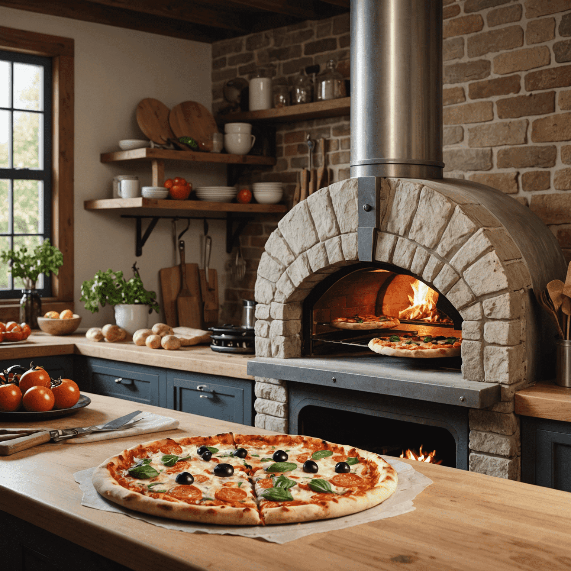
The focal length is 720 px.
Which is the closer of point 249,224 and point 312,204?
point 312,204

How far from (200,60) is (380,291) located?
8.74 ft

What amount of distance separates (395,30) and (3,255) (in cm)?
262

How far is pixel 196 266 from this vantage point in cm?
511

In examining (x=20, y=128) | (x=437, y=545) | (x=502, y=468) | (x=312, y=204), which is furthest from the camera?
(x=20, y=128)

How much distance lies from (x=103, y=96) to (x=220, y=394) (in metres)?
2.30

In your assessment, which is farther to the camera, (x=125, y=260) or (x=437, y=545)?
(x=125, y=260)

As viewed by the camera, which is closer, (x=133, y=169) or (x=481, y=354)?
(x=481, y=354)

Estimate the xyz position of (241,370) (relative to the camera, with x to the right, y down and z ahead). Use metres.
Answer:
(-0.21, 0.40, 3.42)

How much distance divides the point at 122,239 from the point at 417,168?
2472mm

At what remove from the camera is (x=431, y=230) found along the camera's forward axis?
2795mm

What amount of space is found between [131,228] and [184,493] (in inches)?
143

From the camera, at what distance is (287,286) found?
10.8 ft

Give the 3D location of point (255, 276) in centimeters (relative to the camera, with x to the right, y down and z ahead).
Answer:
(-21, -7, 507)

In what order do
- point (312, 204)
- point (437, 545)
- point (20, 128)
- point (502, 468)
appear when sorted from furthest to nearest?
1. point (20, 128)
2. point (312, 204)
3. point (502, 468)
4. point (437, 545)

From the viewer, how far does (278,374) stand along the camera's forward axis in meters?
3.17

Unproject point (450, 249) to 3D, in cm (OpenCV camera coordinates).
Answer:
(63, -14, 274)

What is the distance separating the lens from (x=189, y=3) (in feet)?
15.0

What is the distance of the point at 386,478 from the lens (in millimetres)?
1508

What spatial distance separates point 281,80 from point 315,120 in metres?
0.42

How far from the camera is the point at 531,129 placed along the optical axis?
3.41 metres

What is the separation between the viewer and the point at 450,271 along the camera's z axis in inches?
109

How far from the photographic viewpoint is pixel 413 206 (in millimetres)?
2850
